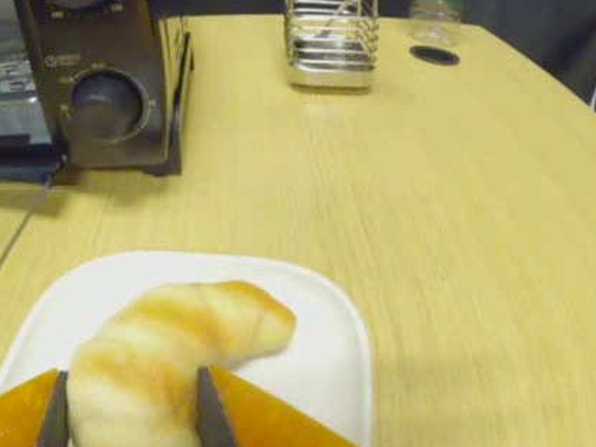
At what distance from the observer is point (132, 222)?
253 millimetres

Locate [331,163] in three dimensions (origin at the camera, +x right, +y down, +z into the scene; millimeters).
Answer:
(24, -46, 324)

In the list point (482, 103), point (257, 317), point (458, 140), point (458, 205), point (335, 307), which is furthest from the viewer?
point (482, 103)

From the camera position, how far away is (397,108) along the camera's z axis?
403mm

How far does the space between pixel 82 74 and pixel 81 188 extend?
95 mm

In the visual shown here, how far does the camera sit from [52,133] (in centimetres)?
23.0

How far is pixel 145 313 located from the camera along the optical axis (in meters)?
0.14

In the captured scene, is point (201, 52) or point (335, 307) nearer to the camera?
point (335, 307)

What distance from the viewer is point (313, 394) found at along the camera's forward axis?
16.9cm

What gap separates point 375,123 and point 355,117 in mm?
18

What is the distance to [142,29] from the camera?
0.636ft

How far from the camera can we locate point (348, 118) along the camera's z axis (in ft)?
1.24

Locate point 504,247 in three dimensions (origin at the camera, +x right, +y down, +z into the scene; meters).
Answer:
(0.131, 0.018, 0.270)

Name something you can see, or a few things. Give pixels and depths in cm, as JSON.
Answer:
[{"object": "croissant", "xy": [155, 381], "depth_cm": 12.6}, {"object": "worktop", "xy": [472, 244], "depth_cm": 26.9}, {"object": "white plate", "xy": [313, 345], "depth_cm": 18.9}]

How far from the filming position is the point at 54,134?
0.23 m

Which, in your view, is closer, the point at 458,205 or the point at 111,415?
the point at 111,415

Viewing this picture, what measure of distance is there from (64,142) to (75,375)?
172 millimetres

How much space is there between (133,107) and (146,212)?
73 millimetres
